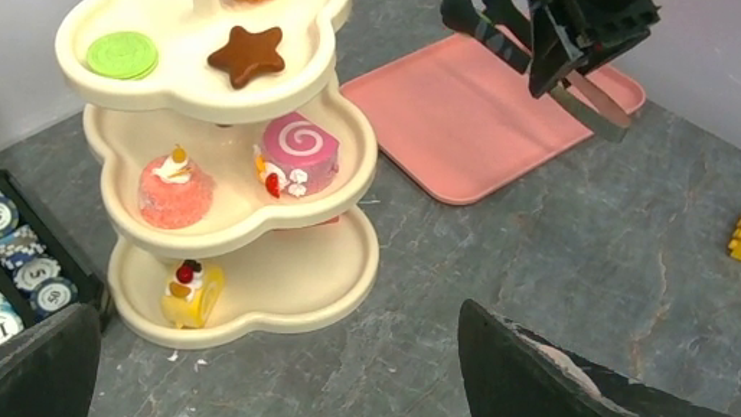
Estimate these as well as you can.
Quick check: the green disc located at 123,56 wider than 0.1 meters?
nope
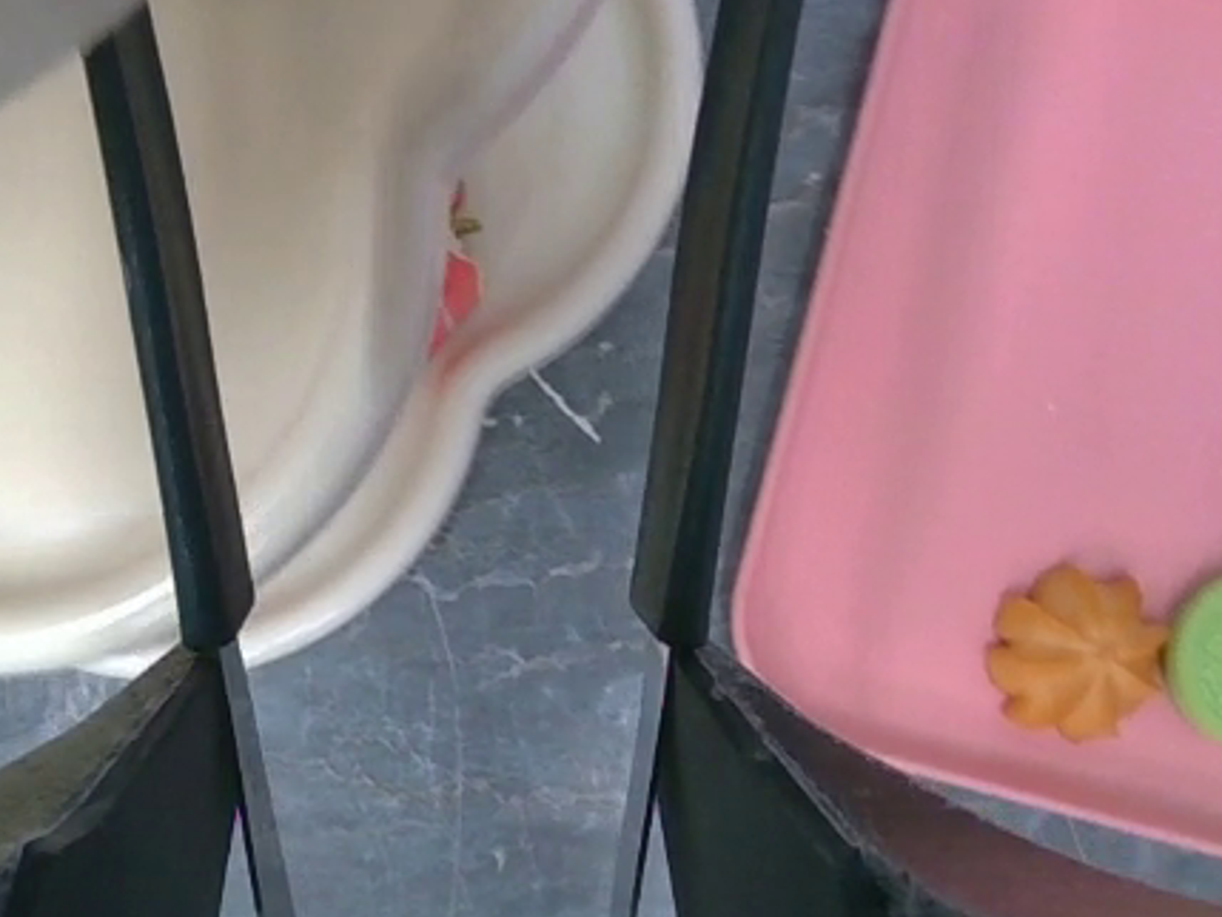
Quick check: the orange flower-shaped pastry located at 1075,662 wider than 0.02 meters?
yep
